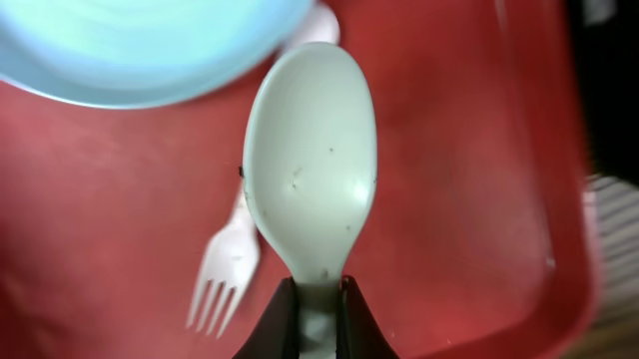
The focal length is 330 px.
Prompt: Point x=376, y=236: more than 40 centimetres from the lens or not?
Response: No.

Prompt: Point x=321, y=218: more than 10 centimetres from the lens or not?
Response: No.

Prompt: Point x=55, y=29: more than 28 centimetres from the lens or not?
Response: No.

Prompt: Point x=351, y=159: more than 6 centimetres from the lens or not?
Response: Yes.

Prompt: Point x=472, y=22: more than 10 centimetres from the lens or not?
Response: Yes.

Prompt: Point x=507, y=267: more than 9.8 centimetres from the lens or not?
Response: Yes.

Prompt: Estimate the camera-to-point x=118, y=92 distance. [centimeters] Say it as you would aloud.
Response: Thirteen centimetres.

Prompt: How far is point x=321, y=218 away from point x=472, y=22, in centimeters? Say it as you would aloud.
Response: Twelve centimetres.

